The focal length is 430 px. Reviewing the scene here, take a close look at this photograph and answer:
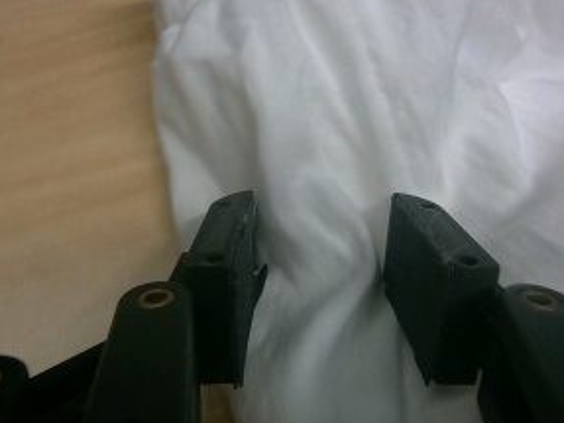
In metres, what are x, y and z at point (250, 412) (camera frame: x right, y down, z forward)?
(-0.006, 0.039, 0.082)

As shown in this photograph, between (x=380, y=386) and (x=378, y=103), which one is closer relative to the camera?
(x=380, y=386)

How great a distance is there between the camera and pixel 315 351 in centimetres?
8.8

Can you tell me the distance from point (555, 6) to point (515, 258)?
0.436 ft

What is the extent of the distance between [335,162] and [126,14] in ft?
0.349

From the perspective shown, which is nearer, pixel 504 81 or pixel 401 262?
pixel 401 262

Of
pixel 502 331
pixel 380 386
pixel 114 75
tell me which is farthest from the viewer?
pixel 114 75

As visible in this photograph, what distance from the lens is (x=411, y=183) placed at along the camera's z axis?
12.2 centimetres

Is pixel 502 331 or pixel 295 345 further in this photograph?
pixel 295 345

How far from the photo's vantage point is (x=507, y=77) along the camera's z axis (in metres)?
0.166

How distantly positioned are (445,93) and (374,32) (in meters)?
0.031

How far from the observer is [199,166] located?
110 mm

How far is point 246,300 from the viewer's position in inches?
3.37

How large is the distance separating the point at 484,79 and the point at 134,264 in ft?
0.456

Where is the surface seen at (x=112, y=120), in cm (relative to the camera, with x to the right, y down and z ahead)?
(-5.3, -2.9, 13.5)

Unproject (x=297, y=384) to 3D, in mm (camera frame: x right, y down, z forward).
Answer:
(3, 34, 84)

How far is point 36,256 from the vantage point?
0.109m

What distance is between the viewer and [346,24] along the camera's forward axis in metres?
0.137

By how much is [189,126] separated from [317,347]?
6.8 cm

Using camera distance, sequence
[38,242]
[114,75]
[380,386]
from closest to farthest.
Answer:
[380,386], [38,242], [114,75]

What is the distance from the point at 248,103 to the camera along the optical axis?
0.117 m

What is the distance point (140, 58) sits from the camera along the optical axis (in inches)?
5.94

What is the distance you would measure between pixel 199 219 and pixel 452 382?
62 millimetres
